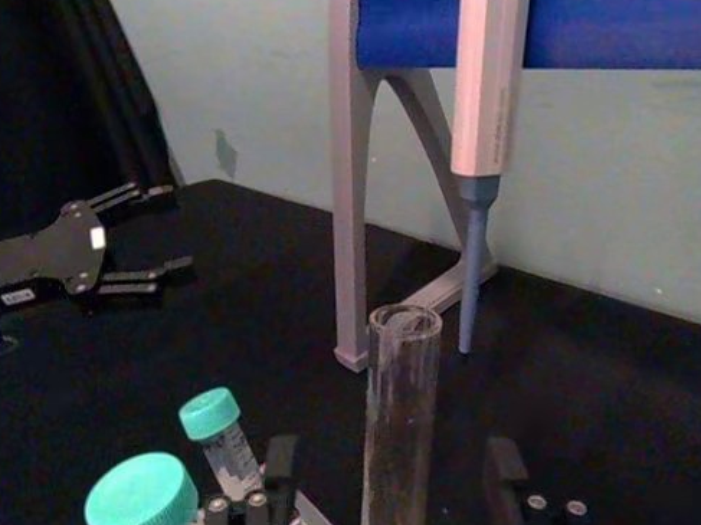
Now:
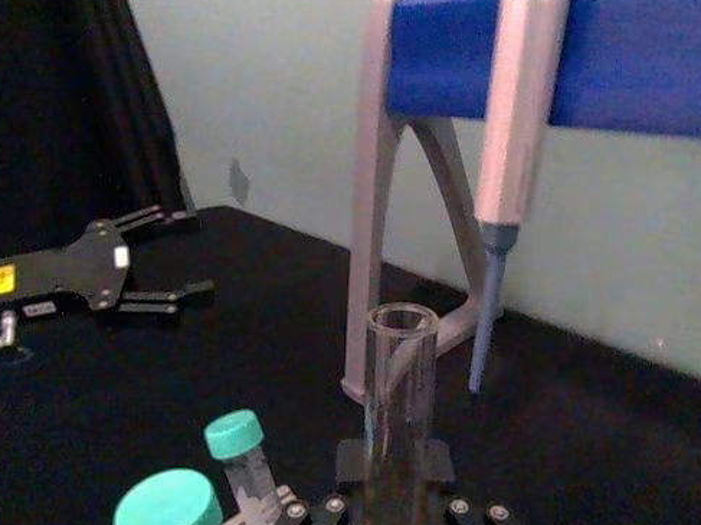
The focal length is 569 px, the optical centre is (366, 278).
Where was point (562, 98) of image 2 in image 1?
[536, 38]
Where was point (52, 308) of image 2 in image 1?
[31, 295]
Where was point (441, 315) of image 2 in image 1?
[433, 278]
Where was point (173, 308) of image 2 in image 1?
[153, 287]
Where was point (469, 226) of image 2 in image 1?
[455, 181]
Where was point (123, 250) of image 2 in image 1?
[99, 231]
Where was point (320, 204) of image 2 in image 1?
[307, 172]
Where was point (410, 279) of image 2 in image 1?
[398, 240]
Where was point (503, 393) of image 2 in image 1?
[497, 353]
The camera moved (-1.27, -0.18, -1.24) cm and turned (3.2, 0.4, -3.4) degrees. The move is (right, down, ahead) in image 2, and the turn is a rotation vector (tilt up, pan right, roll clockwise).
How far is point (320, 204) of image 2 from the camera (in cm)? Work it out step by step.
Same point in image 1: (307, 172)
Lens distortion: small
With the camera's turn undone = (307, 172) rotated by (-3.2, -0.4, 3.4) degrees = (309, 201)
Parallax in x = 309 - 320 = -11 px
Pixels from centre = 309 - 366 = -57 px
Depth = (focal length * move right - pixels from centre * move ahead) / parallax = (569 * (-1.27) - (-57) * (-1.24)) / (-11) = (-722.63 - 70.68) / (-11) = -793.31 / (-11) = 72.1 cm
